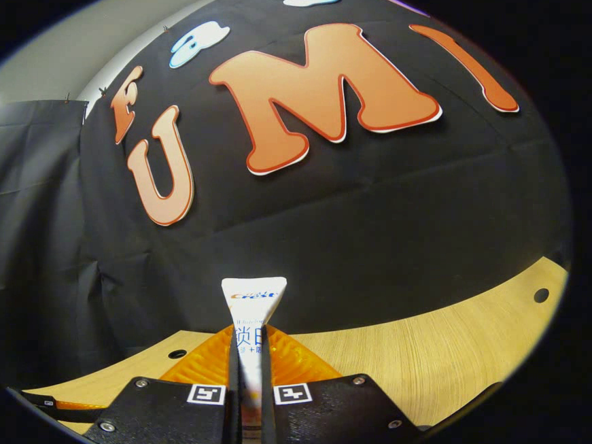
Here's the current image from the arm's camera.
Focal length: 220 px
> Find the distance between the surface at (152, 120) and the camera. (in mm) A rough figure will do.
Maybe 459 mm.
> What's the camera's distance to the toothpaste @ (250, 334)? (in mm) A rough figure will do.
Around 114 mm.
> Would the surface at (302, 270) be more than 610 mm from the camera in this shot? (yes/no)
No.
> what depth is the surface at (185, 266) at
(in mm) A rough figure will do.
Roughly 494 mm.
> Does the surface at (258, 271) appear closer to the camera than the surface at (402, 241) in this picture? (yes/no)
No.
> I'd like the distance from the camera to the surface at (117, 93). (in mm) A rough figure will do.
529 mm, roughly.
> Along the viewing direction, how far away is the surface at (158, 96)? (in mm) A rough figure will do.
440 mm, roughly.
